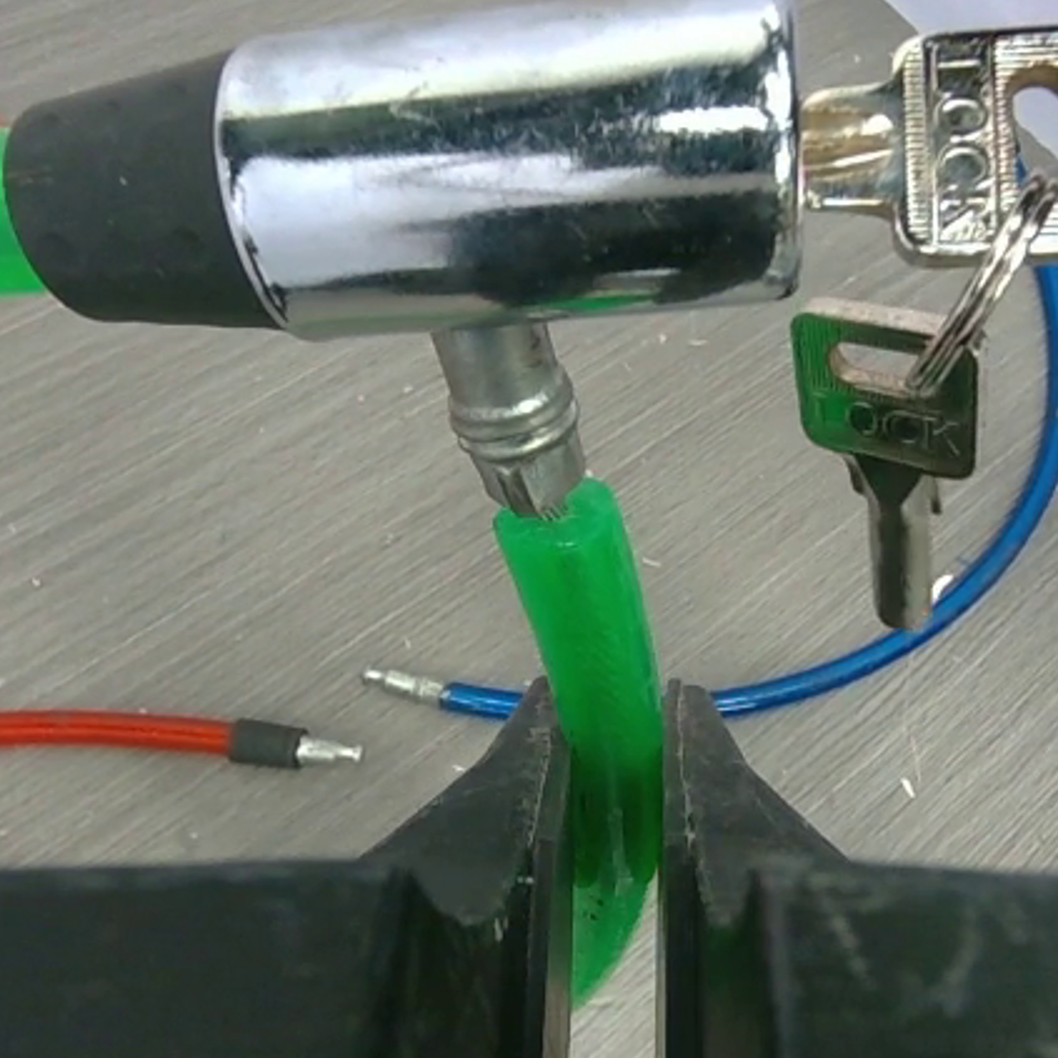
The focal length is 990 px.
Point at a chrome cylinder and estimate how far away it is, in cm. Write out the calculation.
Location: (576, 156)
Edges: (223, 192), (796, 138)
Span in pixels = √((796 - 223)² + (192 - 138)²) = 576 px
True span ≈ 3.9 cm
Distance from the camera = focal length · true span / span in pixels = 990 · 3.9 / 576 = 6.7 cm
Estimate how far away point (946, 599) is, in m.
0.441
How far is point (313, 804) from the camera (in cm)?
37.0
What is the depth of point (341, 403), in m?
0.440
